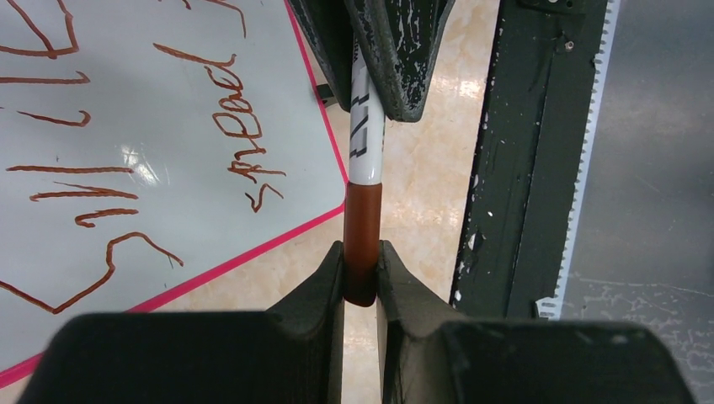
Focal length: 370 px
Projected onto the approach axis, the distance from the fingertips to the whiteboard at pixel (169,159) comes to 7.6cm.
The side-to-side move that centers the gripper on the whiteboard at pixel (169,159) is 11.5cm left.
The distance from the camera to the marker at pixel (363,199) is 11.0cm.
